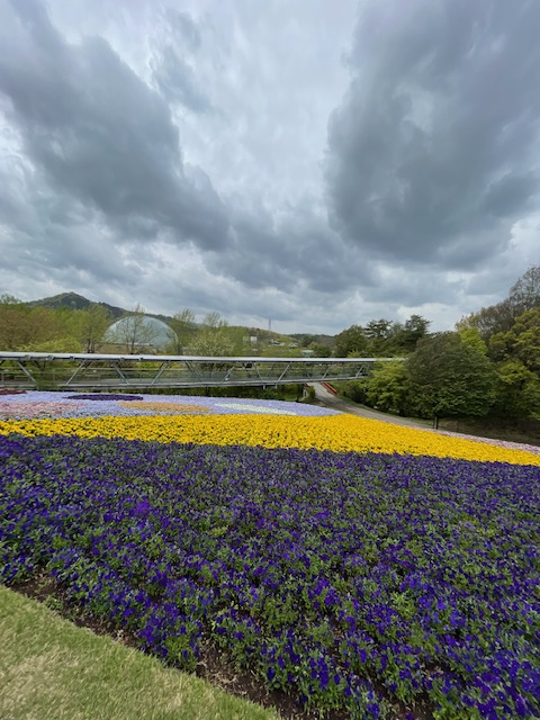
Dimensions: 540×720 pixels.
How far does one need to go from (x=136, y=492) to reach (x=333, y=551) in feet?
8.55

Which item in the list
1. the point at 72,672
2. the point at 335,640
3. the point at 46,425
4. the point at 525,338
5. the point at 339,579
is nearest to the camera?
the point at 72,672

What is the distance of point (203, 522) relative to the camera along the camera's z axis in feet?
11.5

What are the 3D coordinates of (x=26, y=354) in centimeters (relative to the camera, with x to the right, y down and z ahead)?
(-1253, -26, 1548)

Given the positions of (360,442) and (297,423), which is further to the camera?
(297,423)

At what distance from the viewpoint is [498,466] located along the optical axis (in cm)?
694

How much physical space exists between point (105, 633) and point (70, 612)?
15.5 inches

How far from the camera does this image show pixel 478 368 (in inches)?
897

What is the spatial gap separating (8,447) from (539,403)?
2973 cm

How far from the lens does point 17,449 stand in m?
4.95

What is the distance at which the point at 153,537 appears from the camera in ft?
10.1

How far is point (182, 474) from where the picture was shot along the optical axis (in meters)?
4.73

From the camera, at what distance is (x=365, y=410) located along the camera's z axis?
3050cm

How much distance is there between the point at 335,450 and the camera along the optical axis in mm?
7000

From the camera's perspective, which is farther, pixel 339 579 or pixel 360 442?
pixel 360 442

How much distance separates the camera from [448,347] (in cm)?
2295

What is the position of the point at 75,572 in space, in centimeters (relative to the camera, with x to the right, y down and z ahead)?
(-168, 184, 261)

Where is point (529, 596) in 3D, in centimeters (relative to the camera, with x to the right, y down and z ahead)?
(232, 212, 269)

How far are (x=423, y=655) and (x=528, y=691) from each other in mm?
566

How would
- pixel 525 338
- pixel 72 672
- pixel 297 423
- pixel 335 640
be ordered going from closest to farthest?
1. pixel 72 672
2. pixel 335 640
3. pixel 297 423
4. pixel 525 338

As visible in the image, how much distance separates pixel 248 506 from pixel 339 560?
1.27 meters

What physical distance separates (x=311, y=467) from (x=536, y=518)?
10.9ft

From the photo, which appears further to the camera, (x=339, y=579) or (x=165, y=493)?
(x=165, y=493)
